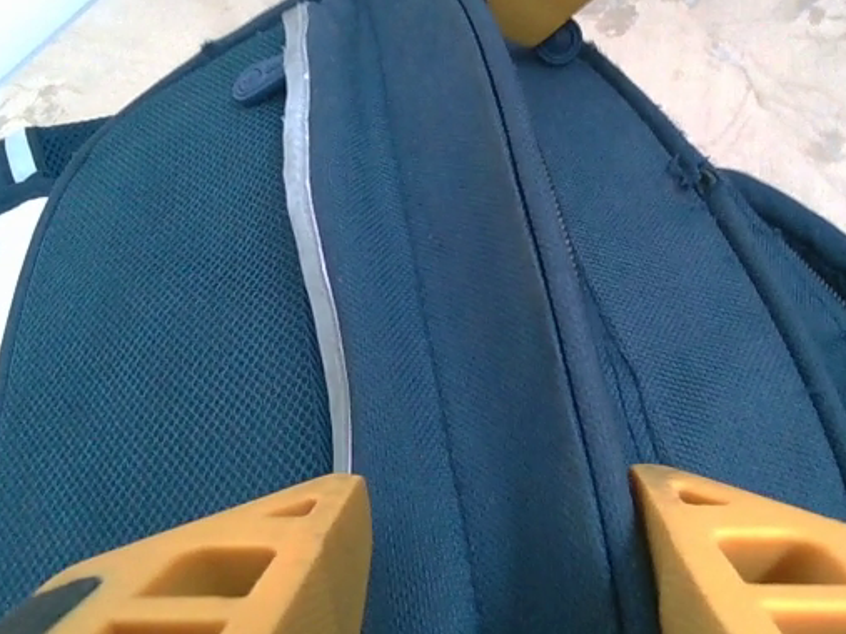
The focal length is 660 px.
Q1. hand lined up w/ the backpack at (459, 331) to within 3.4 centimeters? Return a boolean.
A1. true

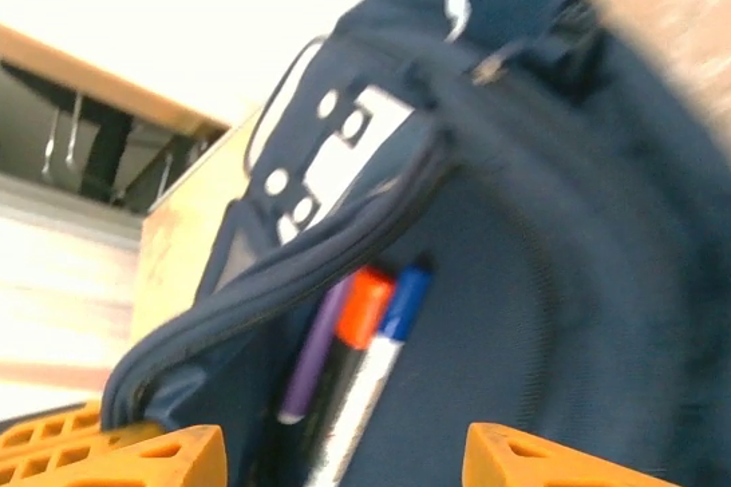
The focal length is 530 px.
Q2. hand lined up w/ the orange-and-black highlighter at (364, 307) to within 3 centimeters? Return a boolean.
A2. false

